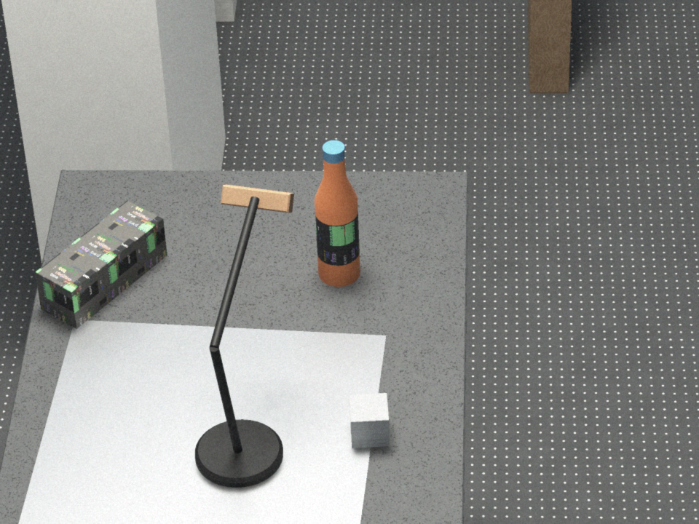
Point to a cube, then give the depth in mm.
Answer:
[369, 420], 3255 mm

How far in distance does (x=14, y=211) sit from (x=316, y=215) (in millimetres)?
1696

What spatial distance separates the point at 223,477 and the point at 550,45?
7.101 feet

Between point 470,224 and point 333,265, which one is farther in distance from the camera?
point 470,224

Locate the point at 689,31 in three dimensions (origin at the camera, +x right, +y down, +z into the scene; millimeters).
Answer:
(743, -503, 5418)

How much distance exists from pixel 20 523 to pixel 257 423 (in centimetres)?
34.1

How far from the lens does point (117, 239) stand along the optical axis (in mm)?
3509

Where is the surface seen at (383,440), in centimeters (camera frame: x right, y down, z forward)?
(4.5, 23.6, 328.0)

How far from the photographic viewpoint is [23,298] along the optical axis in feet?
15.880

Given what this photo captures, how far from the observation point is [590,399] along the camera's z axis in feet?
15.046

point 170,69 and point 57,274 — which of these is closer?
point 57,274

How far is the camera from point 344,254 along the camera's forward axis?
3.488 meters

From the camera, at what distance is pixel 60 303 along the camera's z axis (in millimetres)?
3467

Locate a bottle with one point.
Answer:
[336, 220]

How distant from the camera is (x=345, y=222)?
3.450 meters

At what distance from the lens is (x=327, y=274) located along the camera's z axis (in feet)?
11.541

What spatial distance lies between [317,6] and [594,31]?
618mm

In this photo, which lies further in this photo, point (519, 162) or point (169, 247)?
point (519, 162)

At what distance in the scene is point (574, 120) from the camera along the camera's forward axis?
204.73 inches
